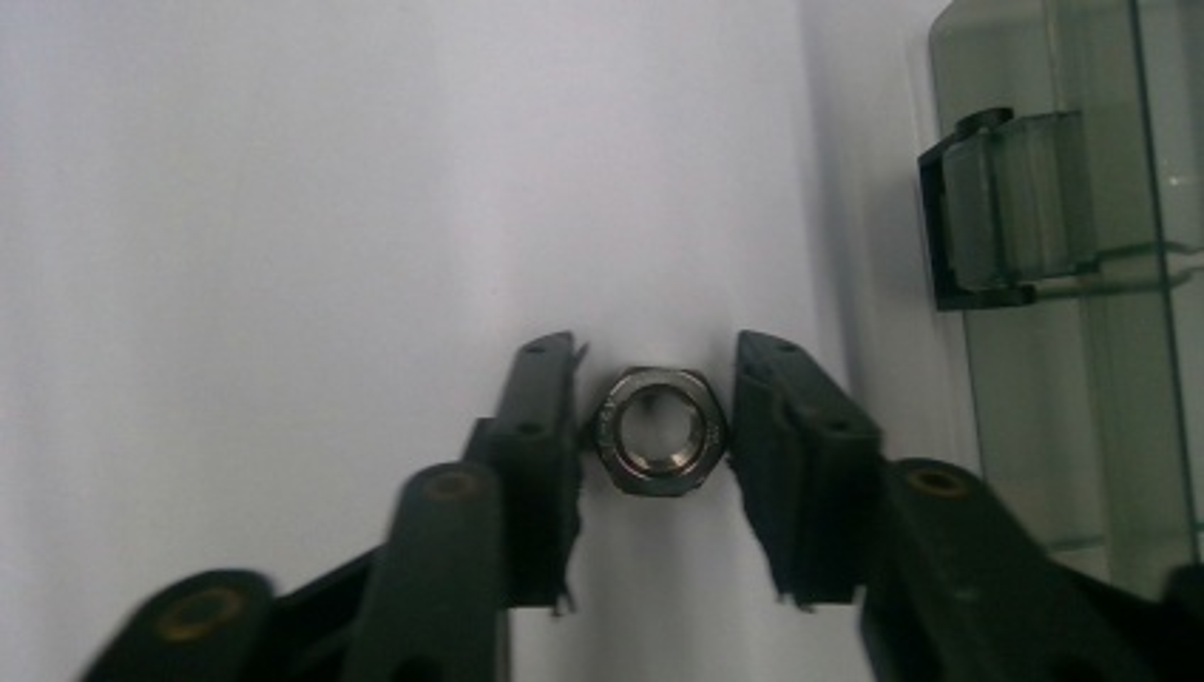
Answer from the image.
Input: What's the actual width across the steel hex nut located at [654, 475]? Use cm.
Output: I'd say 2.1 cm.
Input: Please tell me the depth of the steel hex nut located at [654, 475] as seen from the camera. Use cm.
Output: Close to 9.9 cm.
